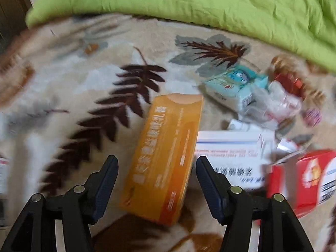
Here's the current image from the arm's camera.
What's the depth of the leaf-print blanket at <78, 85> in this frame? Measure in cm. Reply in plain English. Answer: The photo places the leaf-print blanket at <78, 85> at a depth of 18.6 cm.
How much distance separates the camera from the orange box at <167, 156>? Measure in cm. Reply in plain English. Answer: Relative to the camera, the orange box at <167, 156> sits at a depth of 11.0 cm.
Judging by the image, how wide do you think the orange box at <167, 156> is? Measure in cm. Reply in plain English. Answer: The width across the orange box at <167, 156> works out to 4.4 cm.
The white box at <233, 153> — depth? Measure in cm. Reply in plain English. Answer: Measured from the camera, the white box at <233, 153> is 11.5 cm away.
